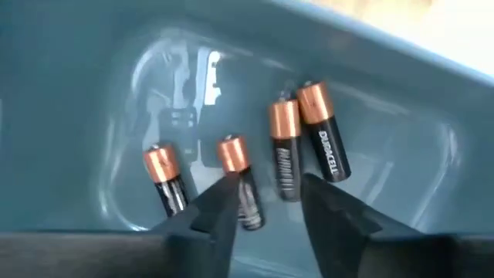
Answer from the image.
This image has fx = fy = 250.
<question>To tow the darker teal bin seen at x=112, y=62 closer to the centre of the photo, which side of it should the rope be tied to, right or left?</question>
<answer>right</answer>
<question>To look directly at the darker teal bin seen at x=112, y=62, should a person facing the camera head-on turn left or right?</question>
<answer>right</answer>
